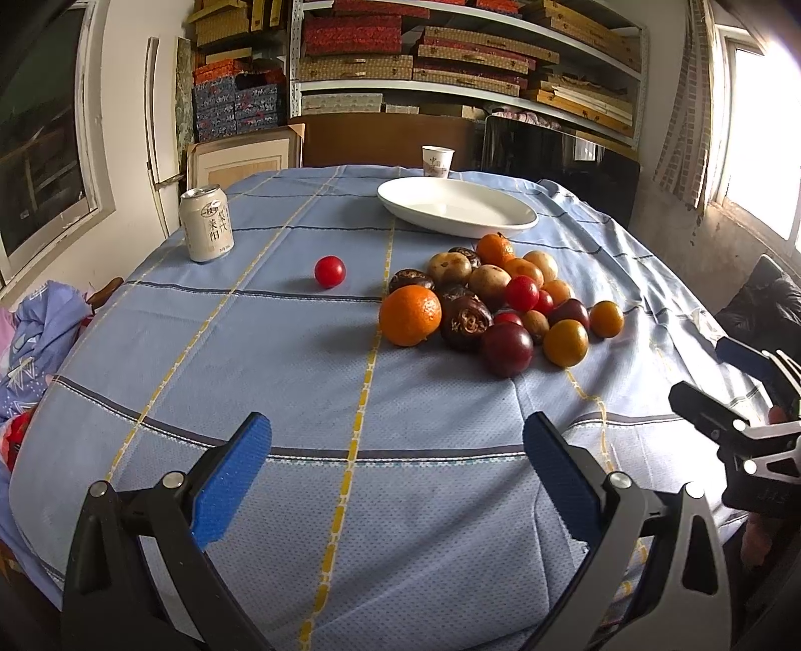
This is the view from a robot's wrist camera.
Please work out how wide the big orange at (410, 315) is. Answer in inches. Around 1.9 in
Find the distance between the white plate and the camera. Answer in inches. Around 19.7 in
